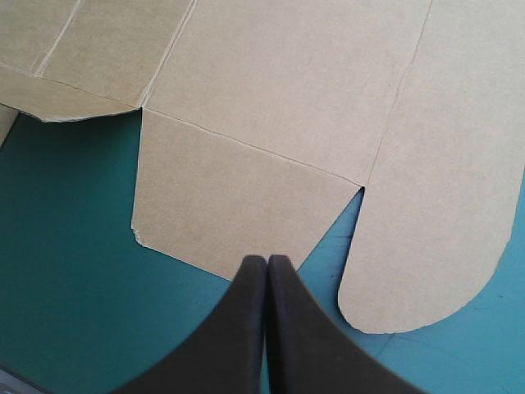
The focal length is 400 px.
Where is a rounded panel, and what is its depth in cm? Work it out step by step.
Pixel: (443, 205)
Edge pixels: (379, 148), (519, 185)
Span in the image = √((519 − 379)² + (185 − 148)²) = 145 px
Real span ≈ 10.0 cm
Depth = focal length × real span ÷ span in the image = 400 × 10.0 ÷ 145 = 27.6 cm
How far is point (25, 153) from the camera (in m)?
0.325
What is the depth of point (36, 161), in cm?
32.3
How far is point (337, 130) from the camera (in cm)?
30.8
